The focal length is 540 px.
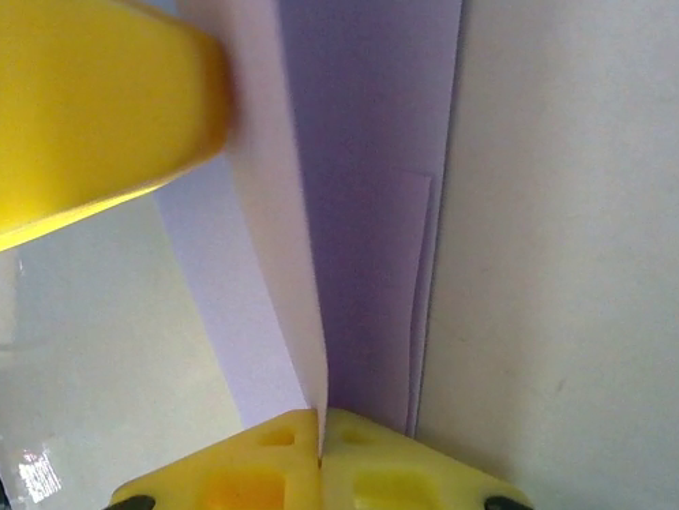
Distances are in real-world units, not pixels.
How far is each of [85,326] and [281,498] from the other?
13.6 cm

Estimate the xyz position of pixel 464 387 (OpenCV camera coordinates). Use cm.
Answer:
(1.8, 1.9, 7.7)

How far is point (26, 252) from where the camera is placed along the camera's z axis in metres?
0.220

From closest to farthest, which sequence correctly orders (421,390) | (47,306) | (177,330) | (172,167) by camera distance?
(172,167) → (421,390) → (177,330) → (47,306)

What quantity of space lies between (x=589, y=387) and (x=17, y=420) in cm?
29.2

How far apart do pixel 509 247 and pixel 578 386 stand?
19 mm

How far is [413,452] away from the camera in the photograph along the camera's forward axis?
76mm

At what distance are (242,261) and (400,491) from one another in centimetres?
5.6

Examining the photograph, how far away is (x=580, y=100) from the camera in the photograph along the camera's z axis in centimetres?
6.1

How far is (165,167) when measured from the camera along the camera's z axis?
6.0cm

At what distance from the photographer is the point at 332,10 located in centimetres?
8.4

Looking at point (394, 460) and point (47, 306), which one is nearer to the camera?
point (394, 460)

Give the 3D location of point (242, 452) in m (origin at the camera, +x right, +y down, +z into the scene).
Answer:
(-0.014, 0.028, 0.075)

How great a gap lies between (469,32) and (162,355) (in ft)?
0.367

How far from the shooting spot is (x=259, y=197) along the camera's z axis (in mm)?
103

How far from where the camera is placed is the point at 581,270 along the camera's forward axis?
0.209 feet

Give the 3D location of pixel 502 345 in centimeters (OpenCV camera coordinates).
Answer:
(2.1, 1.2, 7.2)

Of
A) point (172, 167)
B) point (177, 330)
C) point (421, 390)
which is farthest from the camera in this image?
point (177, 330)

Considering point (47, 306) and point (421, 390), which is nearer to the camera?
point (421, 390)

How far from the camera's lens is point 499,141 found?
68 mm

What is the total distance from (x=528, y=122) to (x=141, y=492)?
0.065m

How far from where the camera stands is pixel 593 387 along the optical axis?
64 mm

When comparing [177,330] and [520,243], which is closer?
[520,243]
